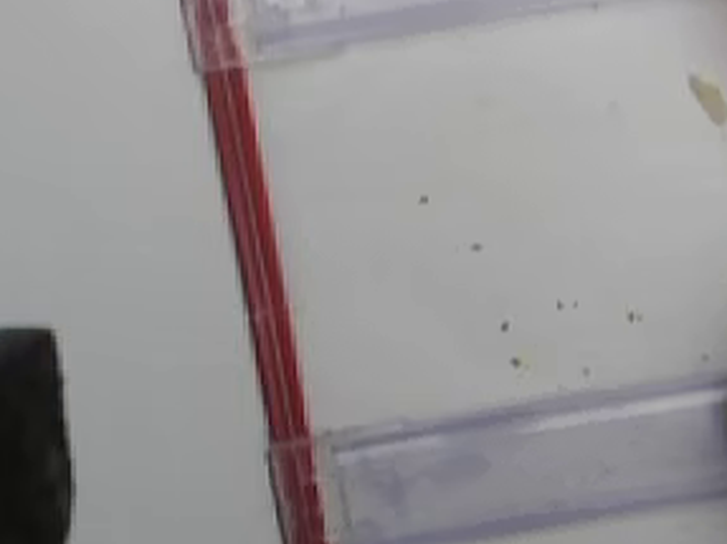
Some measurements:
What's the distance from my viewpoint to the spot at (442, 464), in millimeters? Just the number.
341

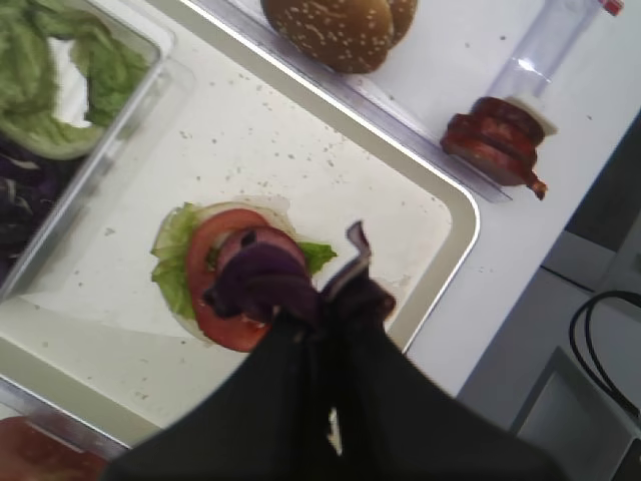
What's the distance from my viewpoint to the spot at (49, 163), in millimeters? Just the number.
310

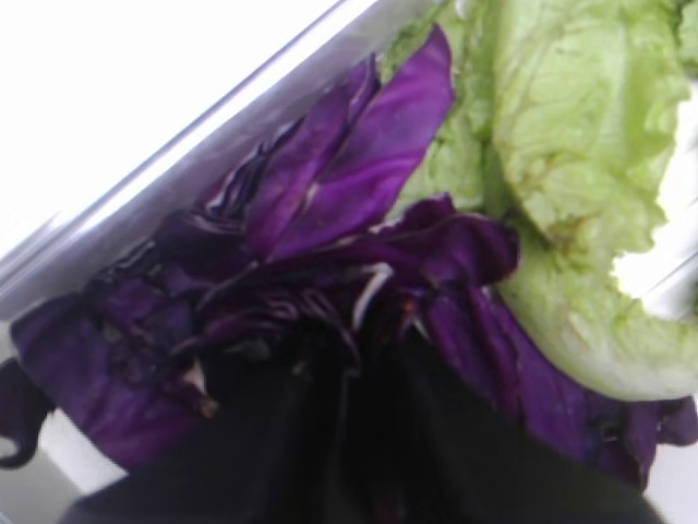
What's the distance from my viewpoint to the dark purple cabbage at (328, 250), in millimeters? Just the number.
112

